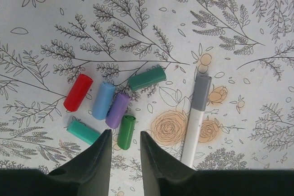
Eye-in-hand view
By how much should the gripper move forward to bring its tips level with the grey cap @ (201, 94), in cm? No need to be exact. Approx. 4 cm
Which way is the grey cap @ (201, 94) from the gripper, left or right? Right
